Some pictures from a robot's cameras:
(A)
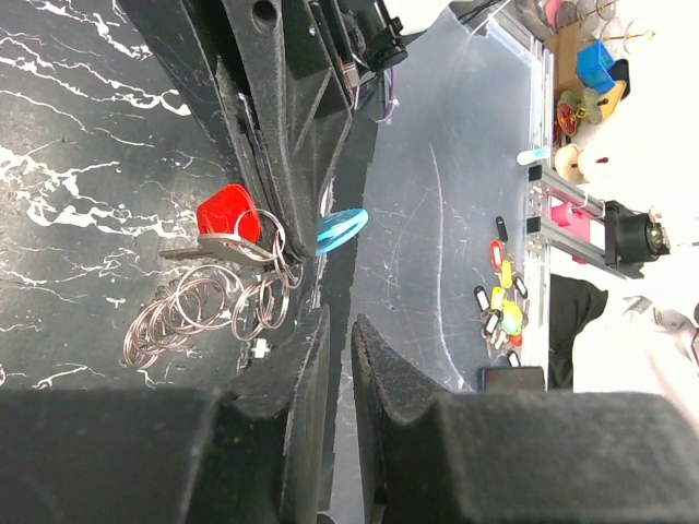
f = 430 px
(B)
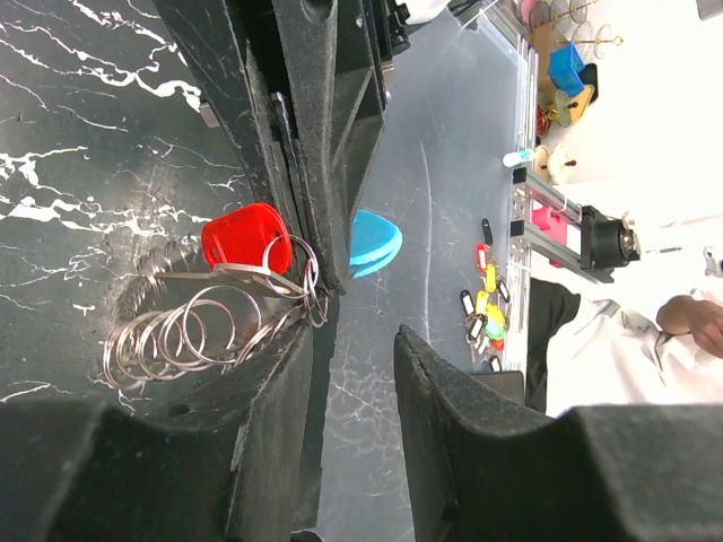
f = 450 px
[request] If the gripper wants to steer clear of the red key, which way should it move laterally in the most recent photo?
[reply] right
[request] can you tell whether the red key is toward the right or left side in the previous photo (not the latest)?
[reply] left
